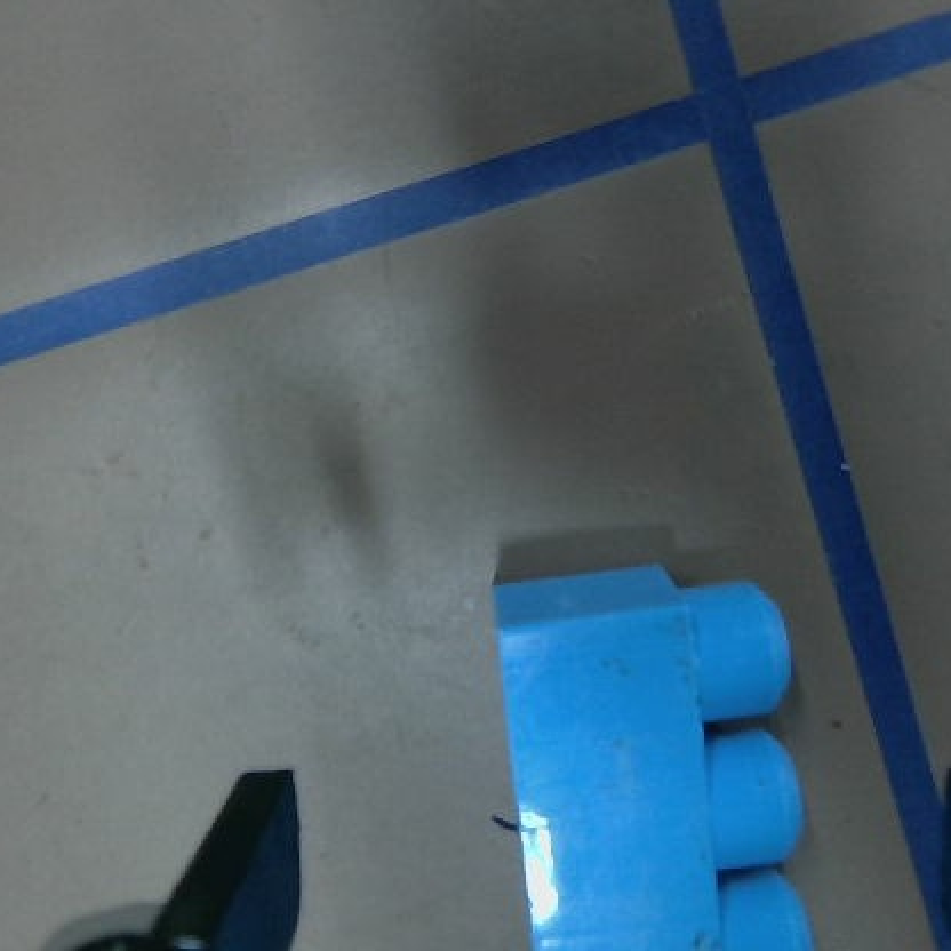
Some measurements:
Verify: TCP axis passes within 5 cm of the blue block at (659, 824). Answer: yes
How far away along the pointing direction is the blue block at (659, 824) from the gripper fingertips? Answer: Around 4.1 cm forward.
